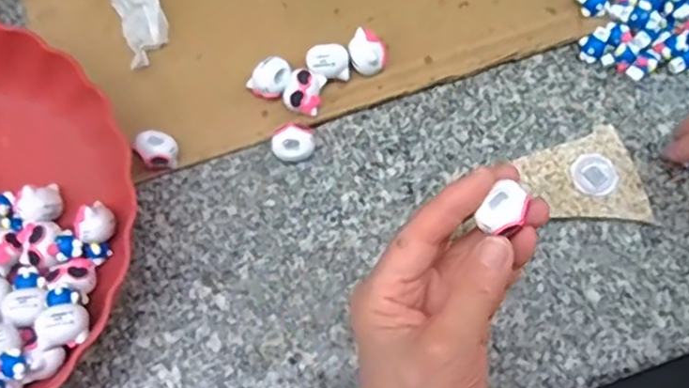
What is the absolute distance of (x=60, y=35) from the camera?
0.42 metres

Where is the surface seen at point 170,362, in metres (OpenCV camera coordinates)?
(-0.100, 0.096, 0.363)

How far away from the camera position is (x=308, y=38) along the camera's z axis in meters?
0.41

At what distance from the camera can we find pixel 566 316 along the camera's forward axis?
0.36 m

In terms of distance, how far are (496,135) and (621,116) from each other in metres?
0.08

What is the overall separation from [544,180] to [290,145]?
6.03 inches

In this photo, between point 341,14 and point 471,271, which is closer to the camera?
point 471,271

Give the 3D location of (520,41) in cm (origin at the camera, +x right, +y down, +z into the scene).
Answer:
(11.2, -9.7, 40.2)

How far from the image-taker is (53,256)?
356mm

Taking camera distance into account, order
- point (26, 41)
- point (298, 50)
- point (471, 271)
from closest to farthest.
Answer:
1. point (471, 271)
2. point (26, 41)
3. point (298, 50)

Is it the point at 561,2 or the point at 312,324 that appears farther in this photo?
the point at 561,2

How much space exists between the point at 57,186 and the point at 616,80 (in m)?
0.35

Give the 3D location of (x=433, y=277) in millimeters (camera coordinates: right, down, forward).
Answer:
(44, 41, 310)

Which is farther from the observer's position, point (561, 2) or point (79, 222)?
point (561, 2)

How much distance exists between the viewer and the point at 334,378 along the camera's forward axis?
0.35 m

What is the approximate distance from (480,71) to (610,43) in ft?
0.27

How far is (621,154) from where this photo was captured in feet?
1.23

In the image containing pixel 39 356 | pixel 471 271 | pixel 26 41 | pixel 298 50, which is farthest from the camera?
pixel 298 50

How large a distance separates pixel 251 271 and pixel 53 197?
12.4 cm

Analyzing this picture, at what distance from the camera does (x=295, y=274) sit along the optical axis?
374 mm

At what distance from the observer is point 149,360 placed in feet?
1.19

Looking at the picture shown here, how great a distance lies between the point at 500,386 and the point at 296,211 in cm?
15.5

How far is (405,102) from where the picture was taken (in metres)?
0.40
